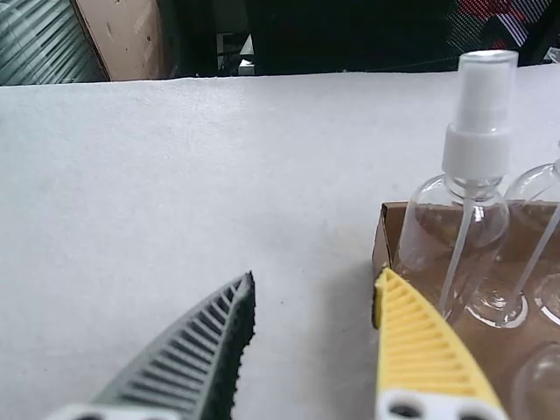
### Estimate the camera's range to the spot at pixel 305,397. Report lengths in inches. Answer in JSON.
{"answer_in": 8.1}

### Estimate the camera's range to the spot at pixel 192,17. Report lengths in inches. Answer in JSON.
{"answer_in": 58.6}

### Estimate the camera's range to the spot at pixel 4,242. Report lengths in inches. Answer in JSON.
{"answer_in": 11.2}

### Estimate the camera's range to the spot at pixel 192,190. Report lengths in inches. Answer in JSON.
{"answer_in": 12.5}

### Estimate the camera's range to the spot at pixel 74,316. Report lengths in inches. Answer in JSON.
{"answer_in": 9.5}

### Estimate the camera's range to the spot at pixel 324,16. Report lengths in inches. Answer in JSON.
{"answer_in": 21.5}

